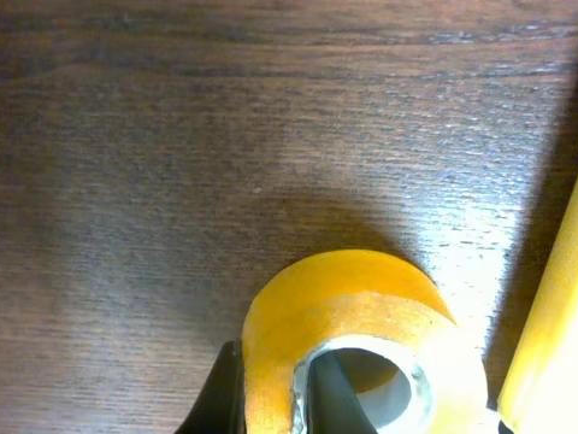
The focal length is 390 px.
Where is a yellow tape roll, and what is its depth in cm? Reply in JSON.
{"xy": [351, 299], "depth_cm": 7.6}
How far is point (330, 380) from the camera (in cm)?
7.1
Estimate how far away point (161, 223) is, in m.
0.089
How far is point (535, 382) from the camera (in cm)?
8.9
